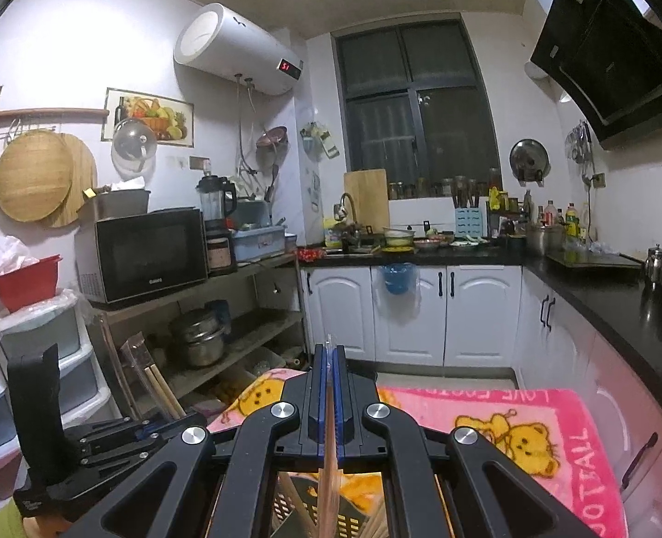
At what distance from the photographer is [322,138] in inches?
80.60

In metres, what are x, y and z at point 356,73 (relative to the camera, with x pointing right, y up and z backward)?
(0.220, 1.688, -2.019)

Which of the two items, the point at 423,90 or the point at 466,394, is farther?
the point at 423,90

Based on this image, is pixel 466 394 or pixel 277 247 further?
pixel 277 247

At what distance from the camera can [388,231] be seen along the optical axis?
6.030 feet

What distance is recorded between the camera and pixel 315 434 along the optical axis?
0.071m

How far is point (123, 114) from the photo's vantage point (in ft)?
3.077

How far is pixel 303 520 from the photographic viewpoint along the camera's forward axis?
222 millimetres

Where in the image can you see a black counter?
(609,294)

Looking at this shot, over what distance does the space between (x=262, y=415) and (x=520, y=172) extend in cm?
207.9

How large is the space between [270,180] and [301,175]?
218mm

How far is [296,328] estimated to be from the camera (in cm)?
174.1

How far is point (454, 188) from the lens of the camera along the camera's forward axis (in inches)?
70.93

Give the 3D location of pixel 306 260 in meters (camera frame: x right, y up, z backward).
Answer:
(-0.140, 0.047, -1.649)

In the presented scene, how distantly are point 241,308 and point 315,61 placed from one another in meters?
2.110

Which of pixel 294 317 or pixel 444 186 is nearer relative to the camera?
pixel 294 317

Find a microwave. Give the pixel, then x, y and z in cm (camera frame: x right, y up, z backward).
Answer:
(147, 253), at (-59.9, 6.0, -78.5)

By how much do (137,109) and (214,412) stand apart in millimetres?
1471

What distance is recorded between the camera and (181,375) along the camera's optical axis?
0.985 m
